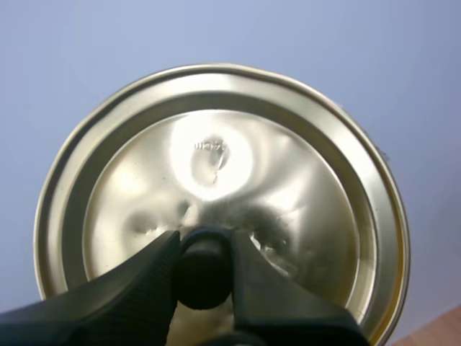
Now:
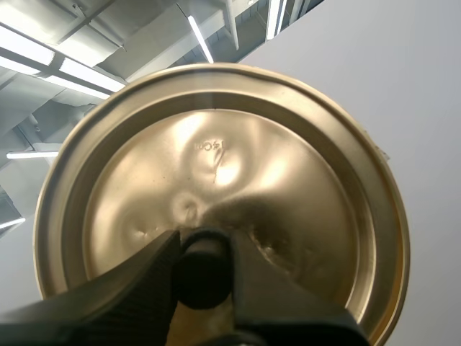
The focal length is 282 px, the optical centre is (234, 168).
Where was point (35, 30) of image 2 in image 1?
out of view
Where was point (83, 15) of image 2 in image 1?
out of view
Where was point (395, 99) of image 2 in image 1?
out of view
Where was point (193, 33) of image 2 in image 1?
out of view
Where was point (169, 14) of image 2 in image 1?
out of view
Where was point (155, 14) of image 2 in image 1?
out of view
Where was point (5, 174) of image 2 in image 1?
out of view
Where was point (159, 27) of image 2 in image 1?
out of view
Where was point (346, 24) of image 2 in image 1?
out of view
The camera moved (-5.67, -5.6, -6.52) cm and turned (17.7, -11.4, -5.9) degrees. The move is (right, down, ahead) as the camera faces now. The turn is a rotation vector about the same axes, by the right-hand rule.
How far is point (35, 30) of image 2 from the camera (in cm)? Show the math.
Same point in image 1: out of view, so can't triangulate
Depth ≈ 212.4 cm
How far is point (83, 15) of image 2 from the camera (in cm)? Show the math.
Same point in image 1: out of view, so can't triangulate
Depth ≈ 216.7 cm
